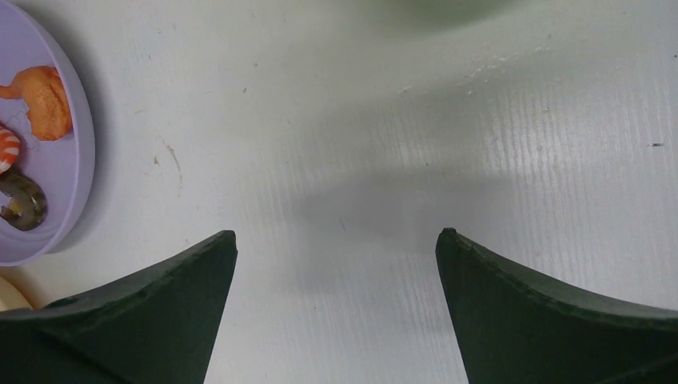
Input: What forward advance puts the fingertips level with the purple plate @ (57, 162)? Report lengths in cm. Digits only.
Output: 10.7
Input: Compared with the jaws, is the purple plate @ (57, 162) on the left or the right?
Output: left
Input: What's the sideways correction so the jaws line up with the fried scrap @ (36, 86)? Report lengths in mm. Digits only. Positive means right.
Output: -205
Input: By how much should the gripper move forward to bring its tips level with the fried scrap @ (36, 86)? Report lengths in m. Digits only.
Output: 0.124
